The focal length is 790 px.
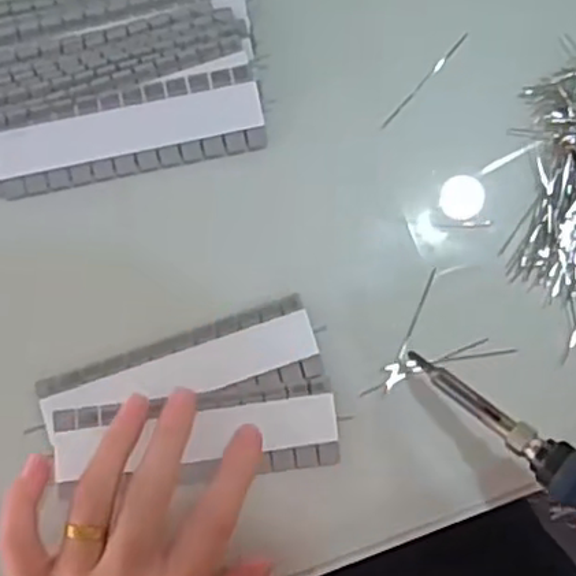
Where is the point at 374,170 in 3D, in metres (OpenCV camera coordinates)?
(0.042, -0.057, 0.375)

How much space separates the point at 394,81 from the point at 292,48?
5.3cm

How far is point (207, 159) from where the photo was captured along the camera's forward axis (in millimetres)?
377

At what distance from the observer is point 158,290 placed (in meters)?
0.38

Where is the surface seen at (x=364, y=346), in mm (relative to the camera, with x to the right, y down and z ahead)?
(36, 27, 367)

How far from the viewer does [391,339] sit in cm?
36.8

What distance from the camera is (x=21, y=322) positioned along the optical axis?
0.38 m

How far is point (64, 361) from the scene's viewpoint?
1.229 feet

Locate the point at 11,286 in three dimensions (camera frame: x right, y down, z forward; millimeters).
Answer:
(-129, -1, 381)

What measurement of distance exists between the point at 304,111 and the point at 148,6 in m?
0.09

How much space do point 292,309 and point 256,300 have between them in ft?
0.06

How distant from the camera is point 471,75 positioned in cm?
37.7

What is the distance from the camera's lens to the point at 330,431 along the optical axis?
14.29 inches

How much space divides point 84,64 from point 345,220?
14.3 centimetres

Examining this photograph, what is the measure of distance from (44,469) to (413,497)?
6.37 inches

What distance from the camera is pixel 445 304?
1.212 ft

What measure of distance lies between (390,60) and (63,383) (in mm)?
217

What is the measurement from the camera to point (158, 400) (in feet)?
1.19
